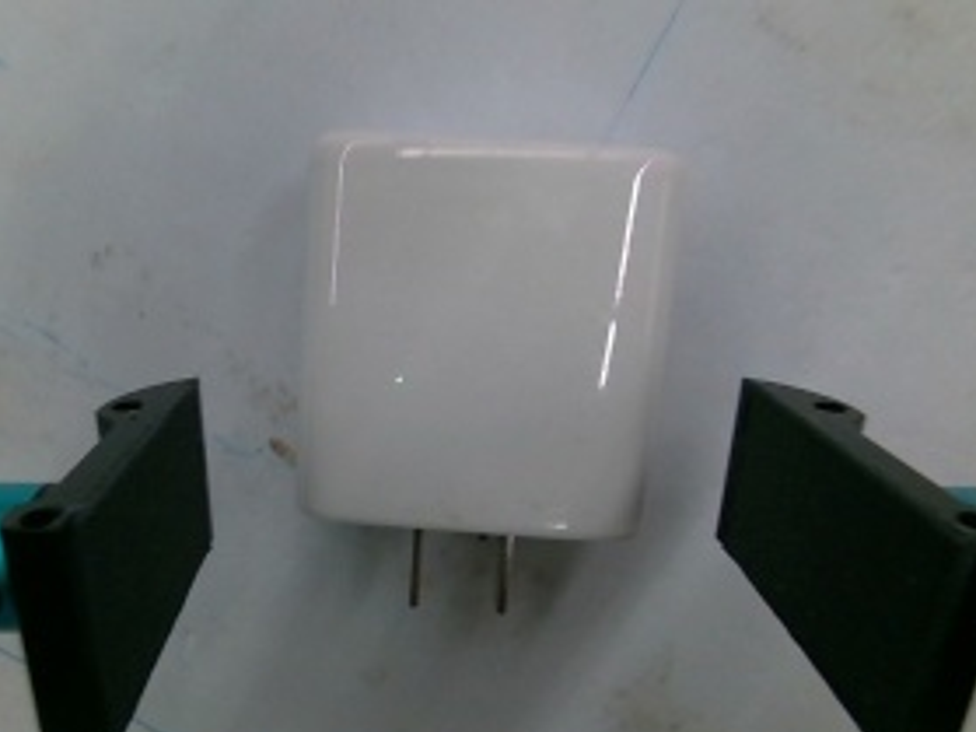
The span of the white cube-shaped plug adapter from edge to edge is 0.046 m.
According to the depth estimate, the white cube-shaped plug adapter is 0.096 m from the camera.
